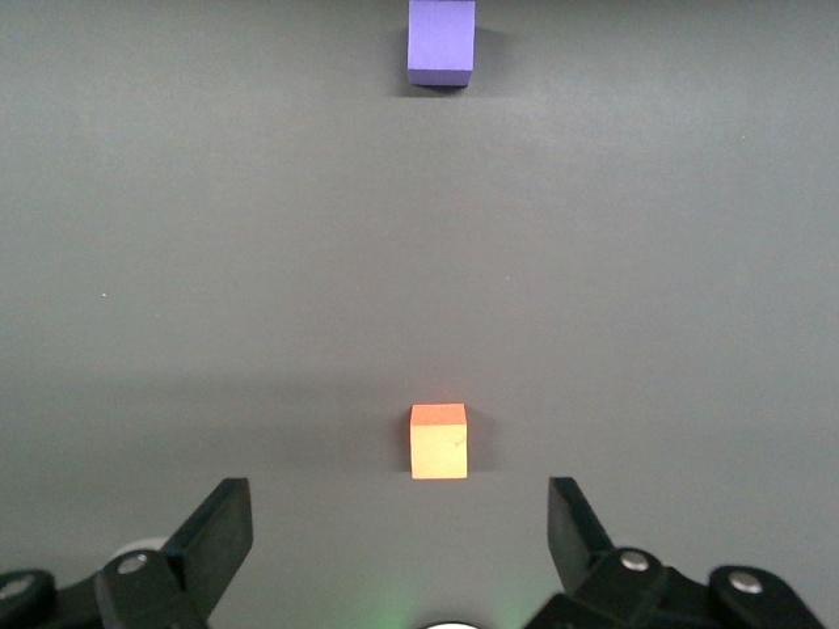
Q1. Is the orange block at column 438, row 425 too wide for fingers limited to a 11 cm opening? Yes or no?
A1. No

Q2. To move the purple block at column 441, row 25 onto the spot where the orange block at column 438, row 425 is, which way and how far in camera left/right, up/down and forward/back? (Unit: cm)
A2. left by 0.0 / down by 38.5 / forward by 7.7

